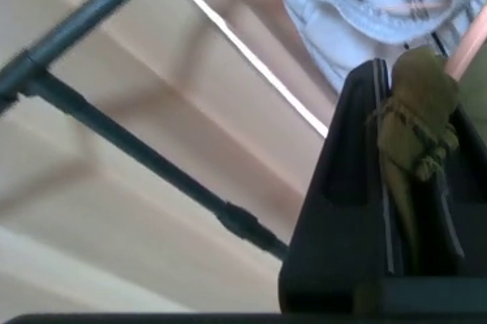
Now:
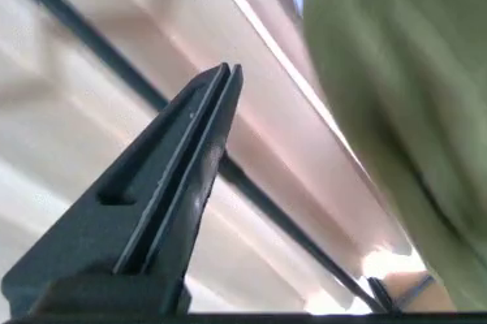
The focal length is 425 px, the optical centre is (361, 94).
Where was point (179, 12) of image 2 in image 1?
[201, 82]
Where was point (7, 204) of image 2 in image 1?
[56, 282]
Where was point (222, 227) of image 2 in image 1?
[261, 277]
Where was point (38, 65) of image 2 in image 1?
[74, 147]
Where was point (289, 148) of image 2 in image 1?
hidden
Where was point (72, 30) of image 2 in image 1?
[95, 128]
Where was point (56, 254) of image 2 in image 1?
on the gripper
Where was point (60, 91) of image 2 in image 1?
[96, 169]
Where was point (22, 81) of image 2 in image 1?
[61, 165]
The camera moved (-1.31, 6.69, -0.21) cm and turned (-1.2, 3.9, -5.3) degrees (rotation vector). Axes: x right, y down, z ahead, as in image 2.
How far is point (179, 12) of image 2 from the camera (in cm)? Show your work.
Match in image 1: (201, 82)
Lens distortion: small
Without the rotation = (201, 82) rotated by (1.2, -3.9, 5.3) degrees = (169, 56)
Shift in y = 56 - 12 = 44 px
Pixels from centre = 56 - 94 = -38 px
Depth = (focal length * move down - pixels from centre * move ahead) / shift = (425 * 6.69 - (-38) * (-0.21)) / 44 = (2843.25 - 7.98) / 44 = 2835.27 / 44 = 64.4 cm
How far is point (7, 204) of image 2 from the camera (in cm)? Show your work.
Match in image 1: (56, 282)
Lens distortion: too large to triangulate
Depth ~ 61.1 cm
